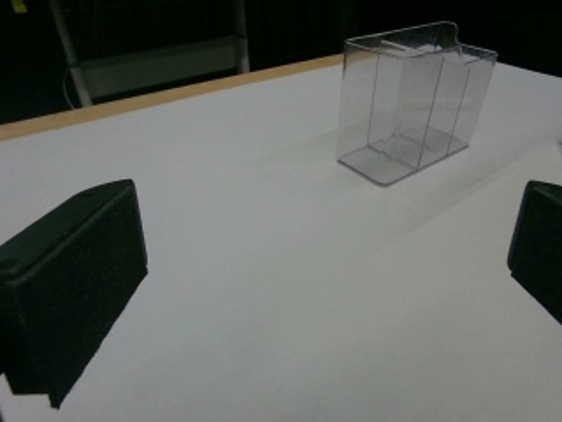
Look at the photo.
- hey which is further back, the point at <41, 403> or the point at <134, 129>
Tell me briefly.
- Farther: the point at <134, 129>
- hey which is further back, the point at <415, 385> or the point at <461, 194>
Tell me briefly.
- Farther: the point at <461, 194>
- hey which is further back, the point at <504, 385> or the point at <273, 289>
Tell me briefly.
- Farther: the point at <273, 289>
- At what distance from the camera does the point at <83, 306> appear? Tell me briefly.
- That's 69 millimeters.
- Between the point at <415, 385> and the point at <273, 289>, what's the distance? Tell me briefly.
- I'd say 91 millimeters.
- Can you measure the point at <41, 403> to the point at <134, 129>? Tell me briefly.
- Around 301 millimeters.
